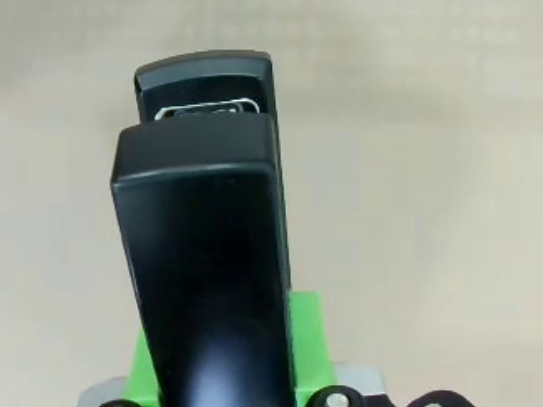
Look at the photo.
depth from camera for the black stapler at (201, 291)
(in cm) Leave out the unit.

10.6

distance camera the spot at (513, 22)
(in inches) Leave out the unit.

13.0

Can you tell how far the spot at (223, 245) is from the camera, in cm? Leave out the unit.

10.2

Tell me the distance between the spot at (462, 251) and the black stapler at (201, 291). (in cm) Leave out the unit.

31.8

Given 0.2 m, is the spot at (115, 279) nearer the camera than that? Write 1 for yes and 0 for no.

0

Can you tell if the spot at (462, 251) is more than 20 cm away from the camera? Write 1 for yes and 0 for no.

1

